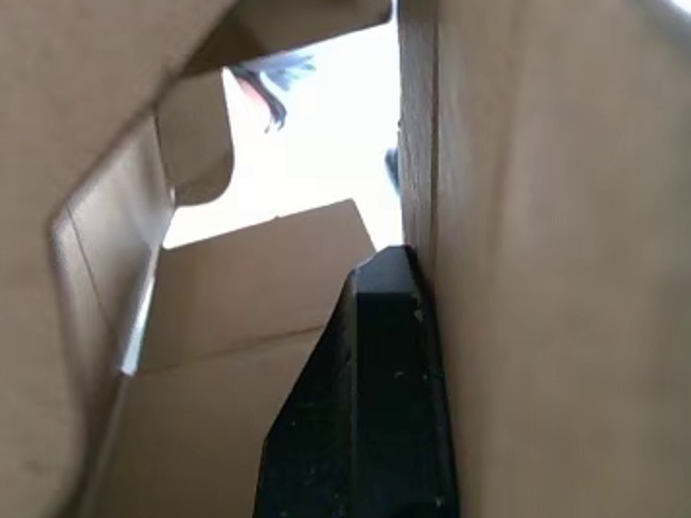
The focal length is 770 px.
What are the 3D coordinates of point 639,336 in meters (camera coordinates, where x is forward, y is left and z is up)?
(0.039, -0.015, -0.004)

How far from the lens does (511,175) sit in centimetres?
4.9

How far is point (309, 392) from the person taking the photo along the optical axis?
0.230ft

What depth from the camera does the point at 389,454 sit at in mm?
62

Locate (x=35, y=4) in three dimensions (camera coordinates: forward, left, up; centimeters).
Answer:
(4.8, 2.0, 1.6)

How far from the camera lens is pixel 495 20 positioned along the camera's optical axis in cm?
5.0

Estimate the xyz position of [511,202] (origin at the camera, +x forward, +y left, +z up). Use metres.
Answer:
(0.050, -0.011, 0.004)

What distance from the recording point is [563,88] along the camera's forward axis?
0.04 meters

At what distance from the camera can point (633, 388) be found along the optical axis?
39 millimetres

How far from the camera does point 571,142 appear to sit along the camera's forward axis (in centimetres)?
4.3

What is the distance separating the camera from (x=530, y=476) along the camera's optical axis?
0.05m

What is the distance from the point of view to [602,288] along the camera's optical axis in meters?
0.04
